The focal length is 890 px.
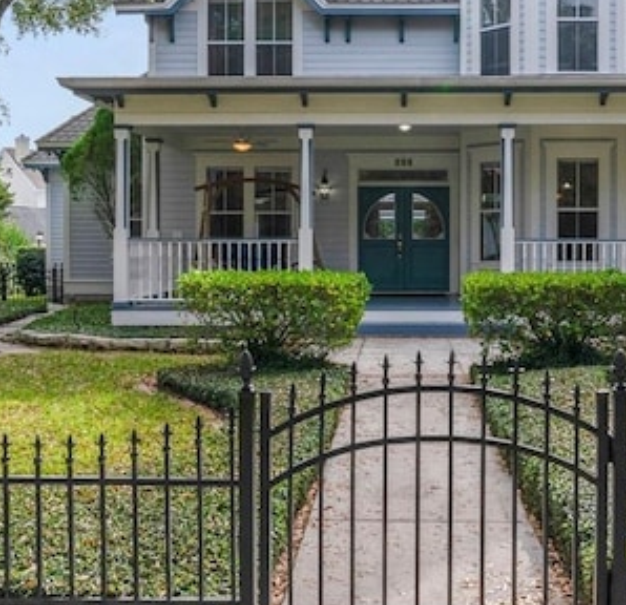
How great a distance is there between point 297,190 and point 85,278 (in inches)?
263

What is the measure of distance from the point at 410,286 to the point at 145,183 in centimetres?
542

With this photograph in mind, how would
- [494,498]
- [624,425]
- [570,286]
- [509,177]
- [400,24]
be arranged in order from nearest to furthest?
[624,425]
[494,498]
[570,286]
[509,177]
[400,24]

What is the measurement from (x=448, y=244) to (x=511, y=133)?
381 cm

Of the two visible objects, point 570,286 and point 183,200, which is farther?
point 183,200

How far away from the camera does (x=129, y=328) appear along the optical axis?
13859 mm

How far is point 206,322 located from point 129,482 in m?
6.42

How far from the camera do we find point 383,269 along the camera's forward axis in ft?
57.3

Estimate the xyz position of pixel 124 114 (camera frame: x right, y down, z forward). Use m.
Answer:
(-3.02, -3.05, 14.19)

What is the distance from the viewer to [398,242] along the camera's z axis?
17363mm

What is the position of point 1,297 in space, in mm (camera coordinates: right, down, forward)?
(-7393, -200, 21589)

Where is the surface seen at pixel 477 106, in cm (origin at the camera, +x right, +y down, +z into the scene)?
(265, -316, 1389)

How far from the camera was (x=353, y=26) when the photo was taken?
55.8 feet

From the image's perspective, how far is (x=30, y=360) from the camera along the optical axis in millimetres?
12042

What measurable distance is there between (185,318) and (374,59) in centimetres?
666

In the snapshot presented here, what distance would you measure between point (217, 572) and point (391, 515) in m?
1.70

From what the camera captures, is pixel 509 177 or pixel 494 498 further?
pixel 509 177

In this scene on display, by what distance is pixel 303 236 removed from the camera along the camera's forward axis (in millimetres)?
13880

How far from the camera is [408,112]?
13.9 metres

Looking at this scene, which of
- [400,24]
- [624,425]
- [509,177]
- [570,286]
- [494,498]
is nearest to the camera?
[624,425]

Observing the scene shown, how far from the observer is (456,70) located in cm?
1691

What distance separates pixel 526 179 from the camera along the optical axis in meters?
15.7
